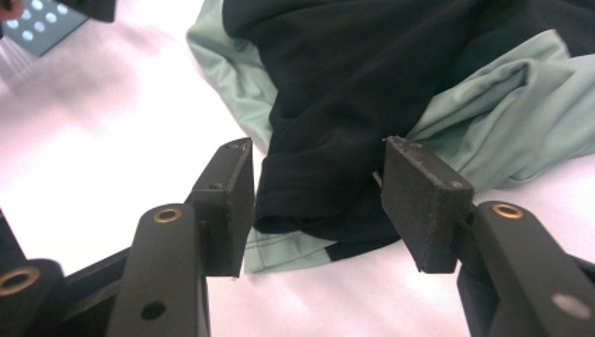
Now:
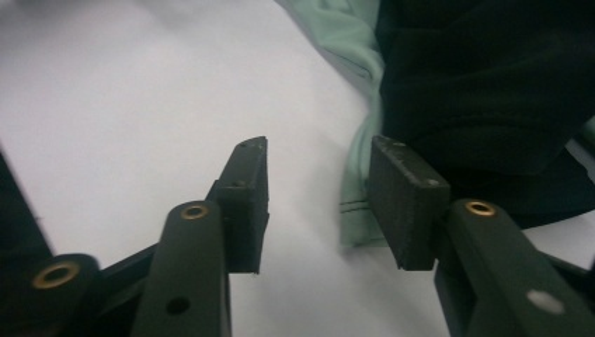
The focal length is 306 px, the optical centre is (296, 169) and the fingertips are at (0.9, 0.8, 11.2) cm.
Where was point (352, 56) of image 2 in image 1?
[255, 134]
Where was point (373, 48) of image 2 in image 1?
[268, 129]
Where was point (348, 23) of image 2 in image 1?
[257, 106]
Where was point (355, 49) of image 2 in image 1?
[256, 130]
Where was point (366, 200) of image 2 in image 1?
[261, 238]
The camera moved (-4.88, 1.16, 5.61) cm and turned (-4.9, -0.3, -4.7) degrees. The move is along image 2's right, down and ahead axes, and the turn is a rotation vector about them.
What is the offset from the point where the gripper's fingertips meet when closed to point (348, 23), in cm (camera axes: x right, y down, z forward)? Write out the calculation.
In image 1: (257, 106)
Lens distortion: small
With the camera's turn undone = (257, 106) rotated by (4.9, 0.3, 4.7) degrees = (264, 75)
Parallax in x = 264 - 348 = -84 px
Pixels from centre = 264 - 296 = -32 px
Depth = (focal length · move right - pixels from centre · move ahead) / parallax = (306 · (-4.88) - (-32) · 5.61) / (-84) = (-1493.28 - (-179.52)) / (-84) = -1313.76 / (-84) = 15.6 cm
Right of the camera = (x - centre x) · depth / focal length = (348 - 296) · 15.6 / 306 = 2.7 cm
Down from the camera = (y - centre y) · depth / focal length = (23 - 169) · 15.6 / 306 = -7.4 cm
Offset = (right, down, depth) - fingertips = (2.7, -7.4, 15.6) - (0.9, 0.8, 11.2) = (1.8, -8.2, 4.4) cm
Between the fingers? no
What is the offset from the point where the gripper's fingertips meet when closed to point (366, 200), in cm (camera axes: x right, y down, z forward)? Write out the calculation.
In image 1: (261, 238)
Lens distortion: small
With the camera's turn undone = (261, 238) rotated by (4.9, 0.3, 4.7) degrees = (259, 208)
Parallax in x = 259 - 366 = -107 px
Pixels from centre = 259 - 296 = -37 px
Depth = (focal length · move right - pixels from centre · move ahead) / parallax = (306 · (-4.88) - (-37) · 5.61) / (-107) = (-1493.28 - (-207.57)) / (-107) = -1285.71 / (-107) = 12.0 cm
Right of the camera = (x - centre x) · depth / focal length = (366 - 296) · 12.0 / 306 = 2.7 cm
Down from the camera = (y - centre y) · depth / focal length = (200 - 169) · 12.0 / 306 = 1.2 cm
Offset = (right, down, depth) - fingertips = (2.7, 1.2, 12.0) - (0.9, 0.8, 11.2) = (1.8, 0.4, 0.8) cm
Between the fingers? maybe
